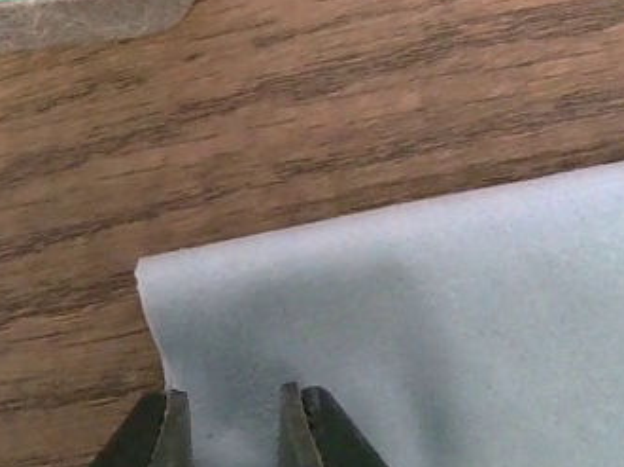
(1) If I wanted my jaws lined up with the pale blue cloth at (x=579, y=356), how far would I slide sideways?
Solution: Approximately 4cm right.
